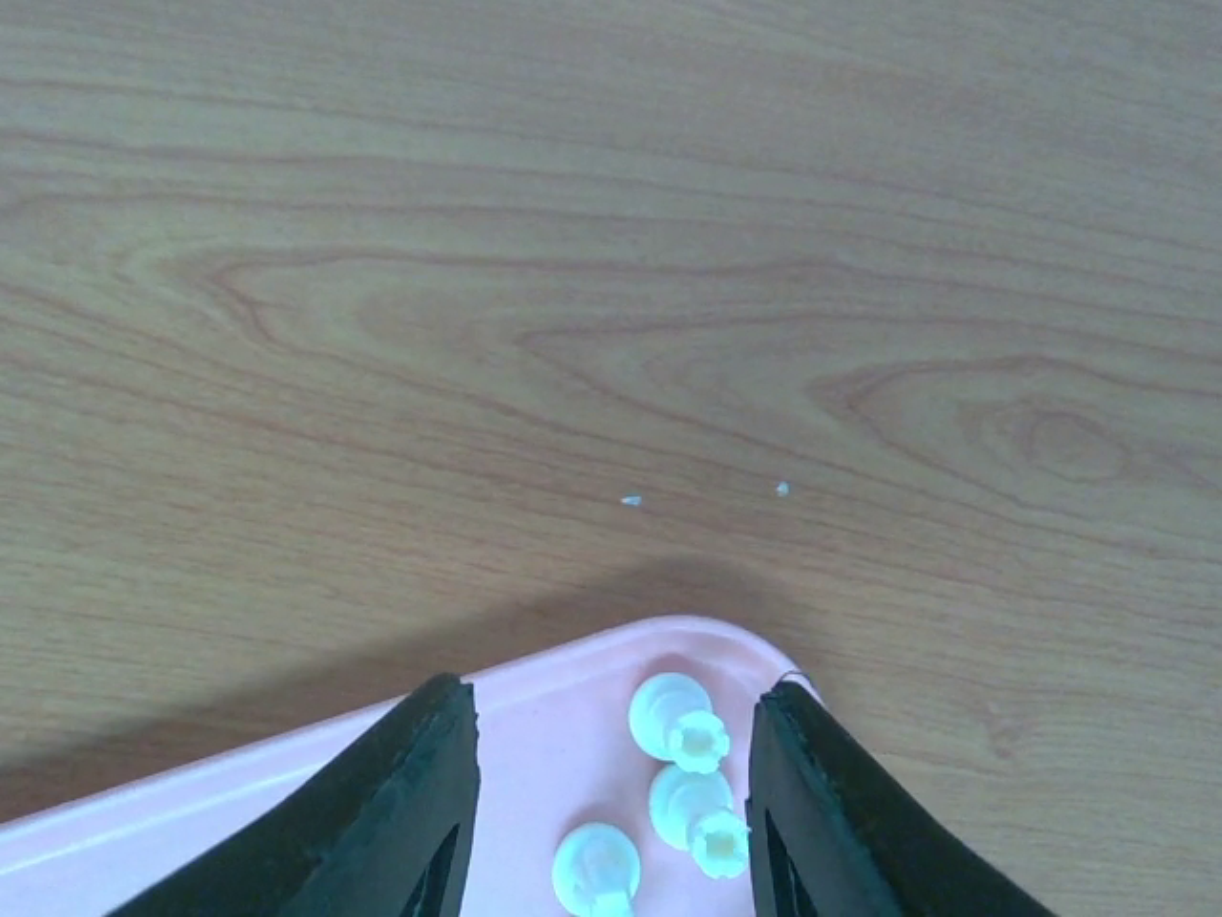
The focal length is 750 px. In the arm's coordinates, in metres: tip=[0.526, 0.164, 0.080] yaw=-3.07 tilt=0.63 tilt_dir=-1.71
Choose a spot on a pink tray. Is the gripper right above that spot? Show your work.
Pink tray: at (562, 765)
Spot straight below the gripper: (578, 667)
Gap right in the image: about -0.002 m
Gap up in the image: about -0.021 m
Image right, in the arm's axes = (cos(yaw), sin(yaw)) = (cos(-3.07), sin(-3.07)) = (-0.997, -0.072)
Image up, in the arm's axes = (-sin(yaw), cos(yaw)) = (0.072, -0.997)
Move = gap right * image right + gap up * image up = -0.002 * (-0.997, -0.072) + (-0.021) * (0.072, -0.997) = (0.000, 0.021) m
Goal = tip + move = (0.526, 0.164) + (0.000, 0.021) = (0.526, 0.185) m
Length of the move = sqrt(0.000^2 + 0.021^2) = 0.021 m
Lined up (within 0.02 m)? 0.021 >= 0.02, so no
